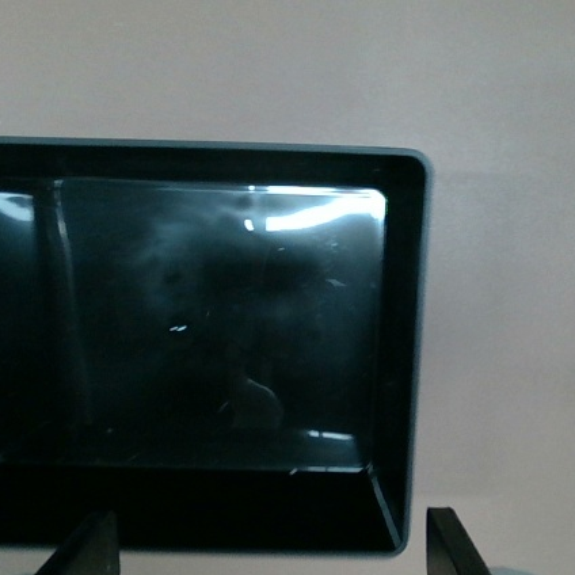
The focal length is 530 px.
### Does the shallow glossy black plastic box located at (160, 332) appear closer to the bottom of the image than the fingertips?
no

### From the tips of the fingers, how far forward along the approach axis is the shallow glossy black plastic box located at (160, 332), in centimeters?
about 23.5cm

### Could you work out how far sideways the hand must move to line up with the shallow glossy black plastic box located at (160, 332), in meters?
left 0.097m

